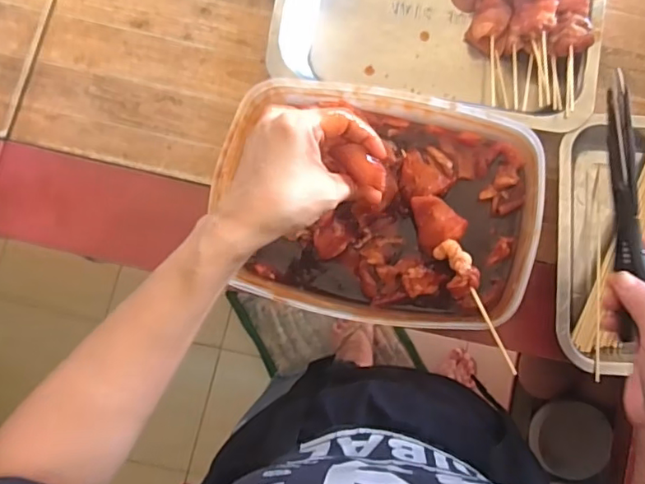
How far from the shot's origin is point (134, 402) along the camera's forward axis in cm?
38.4

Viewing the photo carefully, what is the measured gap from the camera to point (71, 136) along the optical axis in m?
0.63

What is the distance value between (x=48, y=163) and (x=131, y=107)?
0.335 feet

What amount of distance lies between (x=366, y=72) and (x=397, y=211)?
17.4 cm

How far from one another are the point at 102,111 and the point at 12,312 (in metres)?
1.06

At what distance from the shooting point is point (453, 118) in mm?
480

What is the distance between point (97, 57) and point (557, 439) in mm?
1020

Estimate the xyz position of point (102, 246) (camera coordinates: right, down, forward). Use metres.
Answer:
(-0.222, 0.003, 0.619)

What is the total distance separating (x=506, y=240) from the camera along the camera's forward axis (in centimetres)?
49.4

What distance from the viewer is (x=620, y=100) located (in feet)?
1.14

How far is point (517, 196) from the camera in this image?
0.49m

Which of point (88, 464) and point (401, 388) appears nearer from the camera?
point (88, 464)

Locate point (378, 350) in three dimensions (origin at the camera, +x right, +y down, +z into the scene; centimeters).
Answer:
(14.4, 26.0, 132.7)

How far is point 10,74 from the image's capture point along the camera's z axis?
642mm

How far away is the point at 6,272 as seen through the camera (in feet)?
4.91

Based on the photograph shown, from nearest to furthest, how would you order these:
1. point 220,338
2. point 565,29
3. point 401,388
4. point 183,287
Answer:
1. point 183,287
2. point 401,388
3. point 565,29
4. point 220,338

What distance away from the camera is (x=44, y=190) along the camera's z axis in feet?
2.06

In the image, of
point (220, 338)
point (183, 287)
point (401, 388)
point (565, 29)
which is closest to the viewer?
point (183, 287)

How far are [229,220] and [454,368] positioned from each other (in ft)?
3.41

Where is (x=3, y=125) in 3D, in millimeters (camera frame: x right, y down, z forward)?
(-328, -126, 640)

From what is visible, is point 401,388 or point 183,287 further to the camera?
point 401,388

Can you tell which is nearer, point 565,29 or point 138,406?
point 138,406

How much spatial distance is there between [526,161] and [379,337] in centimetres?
89.3
